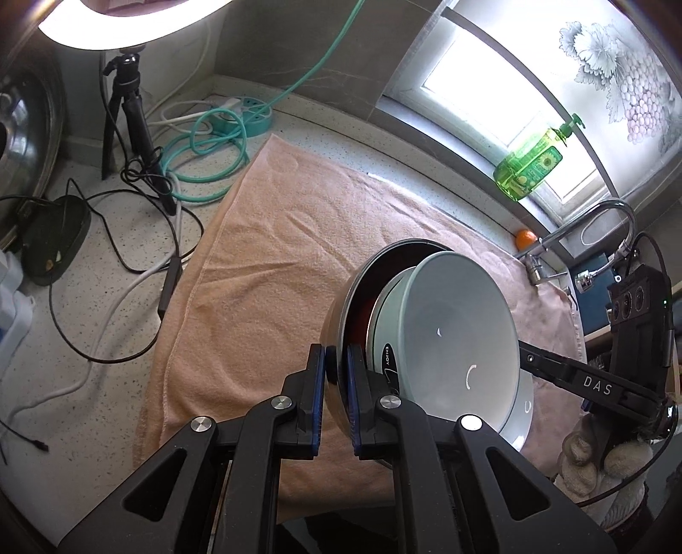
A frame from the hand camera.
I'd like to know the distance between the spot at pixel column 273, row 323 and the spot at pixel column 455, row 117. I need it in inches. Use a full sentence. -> The estimated distance from the spot at pixel column 455, row 117 to the spot at pixel column 273, row 323 is 24.0 inches.
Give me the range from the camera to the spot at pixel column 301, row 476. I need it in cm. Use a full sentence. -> Along the camera's viewing axis, the spot at pixel column 301, row 476 is 18.4 centimeters out.
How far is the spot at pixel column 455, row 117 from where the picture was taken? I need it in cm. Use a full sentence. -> The distance between the lens and the spot at pixel column 455, row 117 is 49.0 centimeters.
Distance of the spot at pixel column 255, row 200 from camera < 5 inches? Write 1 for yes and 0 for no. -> 0
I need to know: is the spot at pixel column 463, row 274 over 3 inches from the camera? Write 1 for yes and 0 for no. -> 1
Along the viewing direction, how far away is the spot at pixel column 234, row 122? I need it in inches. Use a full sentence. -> Relative to the camera, the spot at pixel column 234, row 122 sits at a depth of 13.6 inches.
